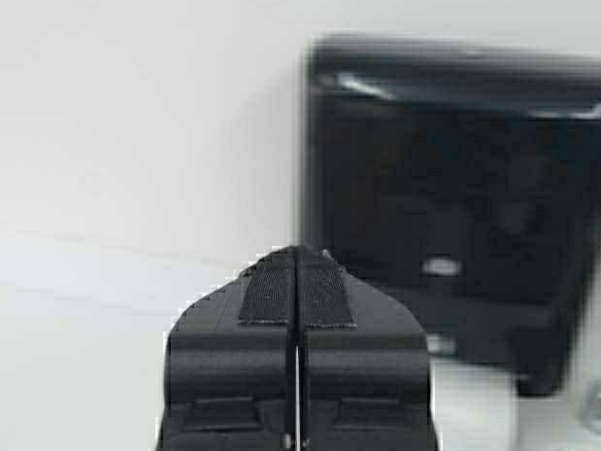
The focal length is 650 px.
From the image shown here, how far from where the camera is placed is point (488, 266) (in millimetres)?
575

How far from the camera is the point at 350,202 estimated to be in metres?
0.582

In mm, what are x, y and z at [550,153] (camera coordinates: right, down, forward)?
(206, -60, 528)

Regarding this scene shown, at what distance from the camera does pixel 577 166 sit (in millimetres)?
529

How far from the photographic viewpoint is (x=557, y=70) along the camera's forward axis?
52.5 centimetres

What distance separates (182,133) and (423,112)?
1.103 ft

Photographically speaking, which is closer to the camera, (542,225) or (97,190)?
(542,225)

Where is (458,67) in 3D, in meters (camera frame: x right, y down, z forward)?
(0.128, -0.128, 0.524)

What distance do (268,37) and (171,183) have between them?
22.0cm

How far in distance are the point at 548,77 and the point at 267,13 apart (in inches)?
12.08

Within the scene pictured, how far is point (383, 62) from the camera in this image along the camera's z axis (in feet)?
1.753

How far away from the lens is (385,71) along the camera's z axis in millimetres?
533

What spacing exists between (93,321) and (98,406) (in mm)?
165

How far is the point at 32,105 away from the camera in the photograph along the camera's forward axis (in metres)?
0.802

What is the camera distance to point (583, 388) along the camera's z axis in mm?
752

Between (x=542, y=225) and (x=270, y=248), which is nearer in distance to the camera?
(x=542, y=225)

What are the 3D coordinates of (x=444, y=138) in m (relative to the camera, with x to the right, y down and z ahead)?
(0.120, -0.073, 0.540)

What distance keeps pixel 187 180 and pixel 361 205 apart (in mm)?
288

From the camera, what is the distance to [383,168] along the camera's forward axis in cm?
56.2

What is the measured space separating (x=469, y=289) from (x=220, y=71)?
0.363m

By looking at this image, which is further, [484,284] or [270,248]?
[270,248]
